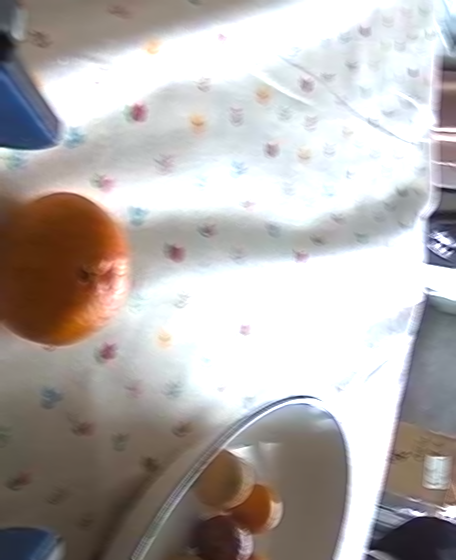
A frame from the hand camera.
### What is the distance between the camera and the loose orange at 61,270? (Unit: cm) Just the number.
16.4

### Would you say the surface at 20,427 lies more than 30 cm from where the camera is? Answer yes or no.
no

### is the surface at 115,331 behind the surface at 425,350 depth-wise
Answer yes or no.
no

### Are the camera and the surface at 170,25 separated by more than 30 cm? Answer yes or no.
no

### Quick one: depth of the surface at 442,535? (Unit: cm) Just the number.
113.9

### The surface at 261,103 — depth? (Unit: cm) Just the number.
27.8

